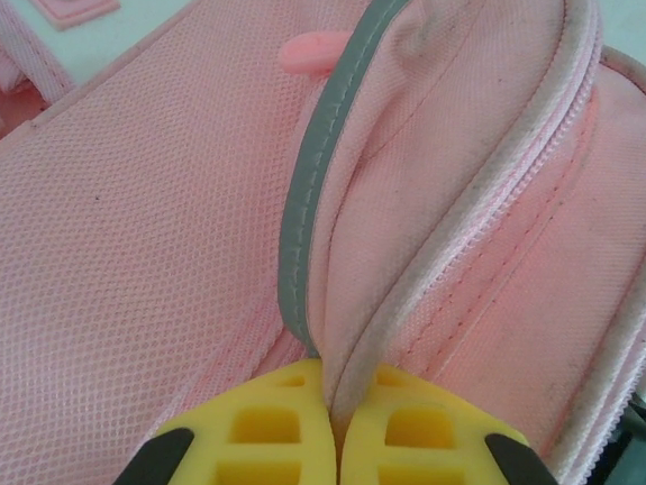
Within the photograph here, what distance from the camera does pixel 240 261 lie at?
0.428 ft

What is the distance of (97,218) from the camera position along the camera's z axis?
0.440ft

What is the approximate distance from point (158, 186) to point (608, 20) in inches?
21.53

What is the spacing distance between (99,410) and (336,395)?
78 mm

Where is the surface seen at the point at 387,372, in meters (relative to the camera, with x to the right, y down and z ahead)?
(0.012, 0.025, 0.083)

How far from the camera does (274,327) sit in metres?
0.12

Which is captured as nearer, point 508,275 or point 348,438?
point 348,438

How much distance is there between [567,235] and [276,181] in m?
0.08

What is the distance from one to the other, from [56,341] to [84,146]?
61 millimetres

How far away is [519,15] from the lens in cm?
9.3

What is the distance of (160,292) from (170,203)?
28mm

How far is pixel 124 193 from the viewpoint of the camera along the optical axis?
137mm

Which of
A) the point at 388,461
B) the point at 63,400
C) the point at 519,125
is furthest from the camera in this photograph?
the point at 63,400

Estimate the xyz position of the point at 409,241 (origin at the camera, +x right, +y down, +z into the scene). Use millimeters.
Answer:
(16, 0, 80)

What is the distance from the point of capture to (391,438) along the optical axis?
0.225ft

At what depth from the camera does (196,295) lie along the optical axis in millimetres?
127

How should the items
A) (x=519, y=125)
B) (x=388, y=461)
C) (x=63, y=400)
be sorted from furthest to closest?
(x=63, y=400), (x=519, y=125), (x=388, y=461)

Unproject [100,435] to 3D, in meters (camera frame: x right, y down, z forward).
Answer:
(-0.059, 0.051, 0.115)

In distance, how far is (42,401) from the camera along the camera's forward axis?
11.8 centimetres

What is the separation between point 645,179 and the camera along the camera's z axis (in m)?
0.11

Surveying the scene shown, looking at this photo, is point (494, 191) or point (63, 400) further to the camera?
point (63, 400)

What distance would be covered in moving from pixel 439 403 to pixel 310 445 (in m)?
0.02

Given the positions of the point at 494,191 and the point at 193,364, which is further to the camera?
the point at 193,364
